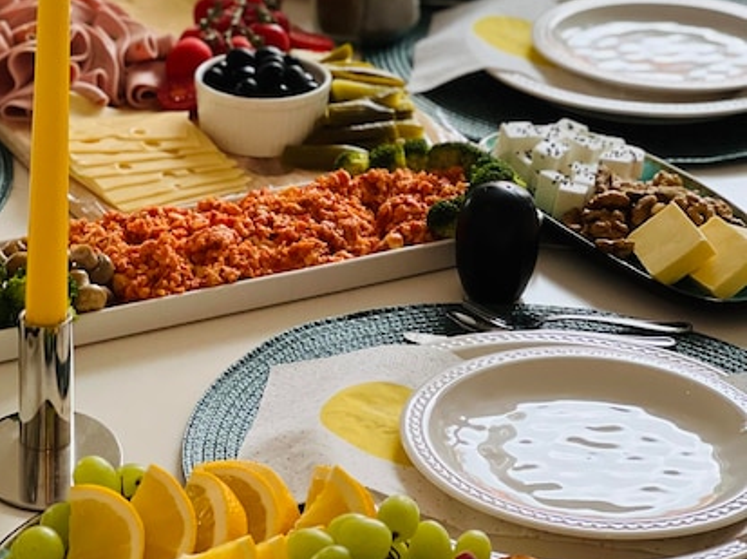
- Give me the depth of the lit yellow candle at pixel (x=51, y=98).
A. 2.43 m
B. 1.33 m
- B.
- Estimate the true distance between the silver candlestick holder at pixel (x=40, y=426) and the lit yellow candle at pixel (x=51, y=98).
A. 0.12 m
B. 0.19 m
- B.
